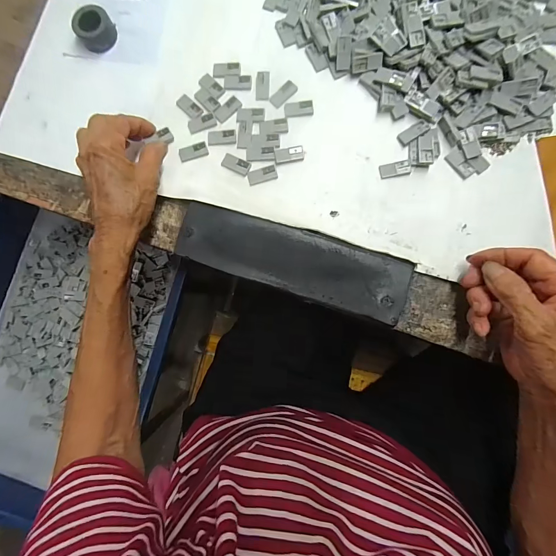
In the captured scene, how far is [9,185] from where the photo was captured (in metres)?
0.32

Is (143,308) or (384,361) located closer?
(143,308)

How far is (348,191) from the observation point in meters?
0.31

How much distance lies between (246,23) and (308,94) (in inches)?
4.17

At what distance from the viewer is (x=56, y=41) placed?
1.093ft

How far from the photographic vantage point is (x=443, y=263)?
0.974 feet

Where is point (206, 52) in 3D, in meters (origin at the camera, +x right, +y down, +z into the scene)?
(-0.075, -0.237, 0.325)

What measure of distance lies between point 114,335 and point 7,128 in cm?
26.4

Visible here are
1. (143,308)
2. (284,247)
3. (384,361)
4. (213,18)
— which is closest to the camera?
(284,247)

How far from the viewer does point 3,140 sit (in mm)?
324

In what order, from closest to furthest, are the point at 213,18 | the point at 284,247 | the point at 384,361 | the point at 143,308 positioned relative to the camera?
the point at 284,247
the point at 213,18
the point at 143,308
the point at 384,361

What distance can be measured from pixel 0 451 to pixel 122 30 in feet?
2.13

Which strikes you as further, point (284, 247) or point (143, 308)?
point (143, 308)

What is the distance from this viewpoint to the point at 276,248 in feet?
0.96

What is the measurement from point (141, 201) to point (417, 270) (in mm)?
251

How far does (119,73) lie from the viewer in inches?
12.94

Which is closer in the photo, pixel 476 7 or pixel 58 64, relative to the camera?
pixel 476 7

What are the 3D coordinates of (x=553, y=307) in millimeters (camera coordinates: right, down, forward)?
(194, 20, 235)

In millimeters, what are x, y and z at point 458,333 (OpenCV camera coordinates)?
(163, 50, 300)

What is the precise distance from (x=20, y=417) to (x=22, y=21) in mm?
579

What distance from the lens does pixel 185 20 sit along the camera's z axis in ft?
1.08

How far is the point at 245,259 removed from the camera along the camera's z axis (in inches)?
11.58

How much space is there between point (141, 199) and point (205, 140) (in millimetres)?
100
